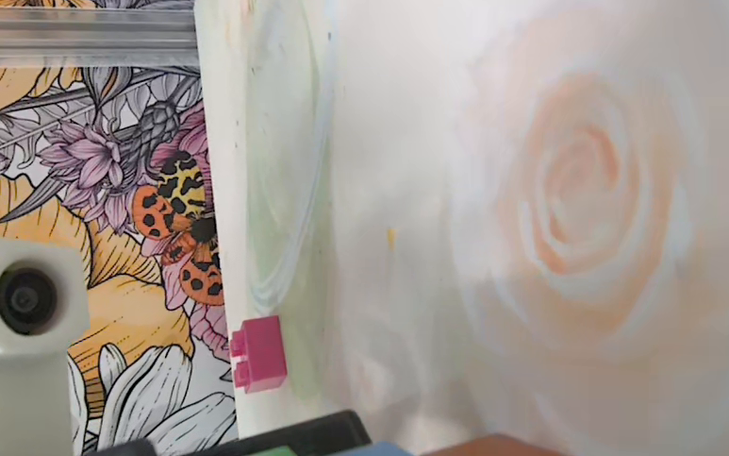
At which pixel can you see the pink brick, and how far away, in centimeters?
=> 258,355, 35.0 centimetres
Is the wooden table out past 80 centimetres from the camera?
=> I can't answer that: there isn't a wooden table in the photo.
